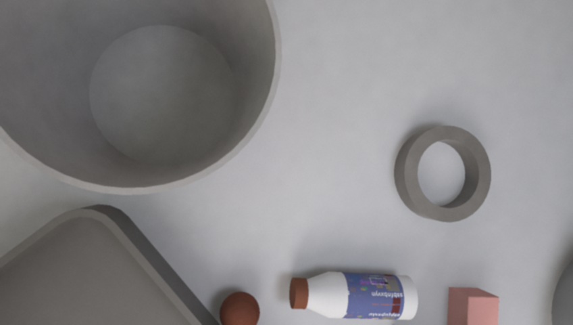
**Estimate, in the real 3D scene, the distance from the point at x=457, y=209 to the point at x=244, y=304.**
0.25 m

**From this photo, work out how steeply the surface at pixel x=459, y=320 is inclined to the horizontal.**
90 degrees

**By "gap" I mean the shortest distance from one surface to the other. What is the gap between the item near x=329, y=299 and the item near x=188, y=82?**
0.14 m

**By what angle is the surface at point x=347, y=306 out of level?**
12 degrees

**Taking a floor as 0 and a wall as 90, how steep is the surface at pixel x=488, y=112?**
0 degrees

